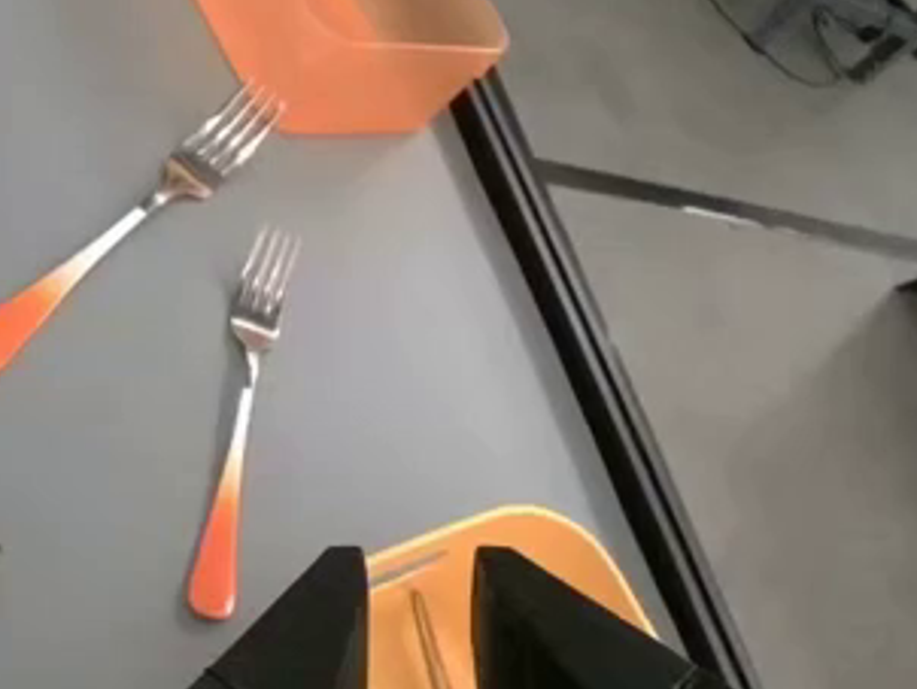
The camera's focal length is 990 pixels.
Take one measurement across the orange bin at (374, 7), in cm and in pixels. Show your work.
True size ≈ 14.7 cm
Edge pixels: (204, 12), (496, 12)
Size in the image = 496 - 204 = 292 px
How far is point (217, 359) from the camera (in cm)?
39.7
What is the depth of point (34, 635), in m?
0.309
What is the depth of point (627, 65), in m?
2.581
